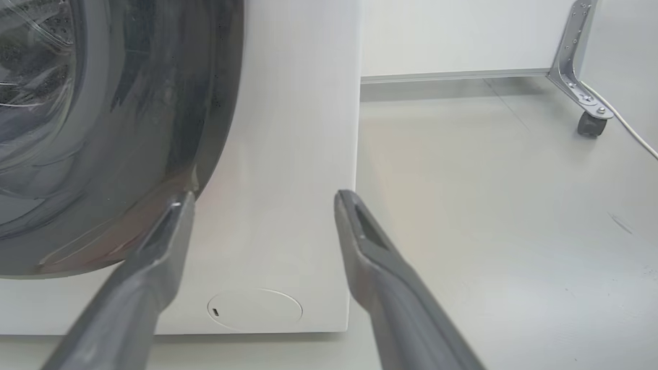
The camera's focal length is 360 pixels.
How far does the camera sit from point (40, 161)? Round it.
9 inches, roughly.
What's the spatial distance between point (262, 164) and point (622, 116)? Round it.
~38 inches
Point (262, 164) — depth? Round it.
Maybe 11 inches.
